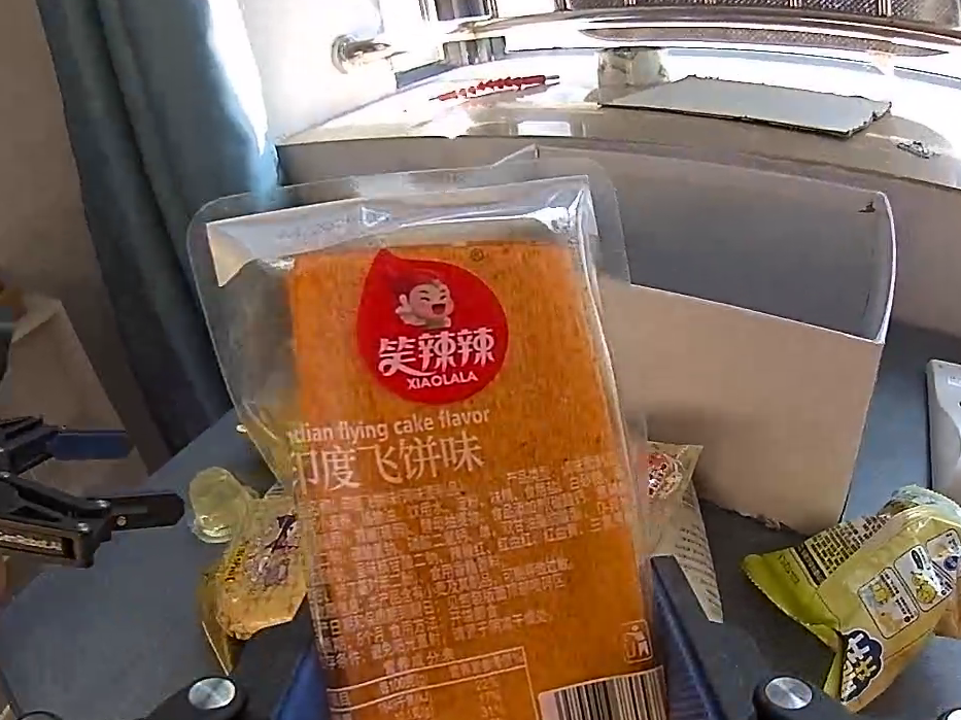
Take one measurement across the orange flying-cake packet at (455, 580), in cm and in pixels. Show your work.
Real size ≈ 5.2 cm
Opposite edges: (312, 605), (634, 551)
Size in pixels = sqrt((634 - 312)^2 + (605 - 551)^2) = 326 px
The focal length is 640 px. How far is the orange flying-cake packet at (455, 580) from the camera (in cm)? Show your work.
Distance from the camera = focal length * real size / size in pixels = 640 * 5.2 / 326 = 10.2 cm
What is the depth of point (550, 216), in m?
0.12
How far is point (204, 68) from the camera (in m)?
0.58
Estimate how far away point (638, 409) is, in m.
0.31
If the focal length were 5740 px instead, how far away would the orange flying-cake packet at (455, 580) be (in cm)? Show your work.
Distance from the camera = focal length * real size / size in pixels = 5740 * 5.2 / 326 = 91.6 cm
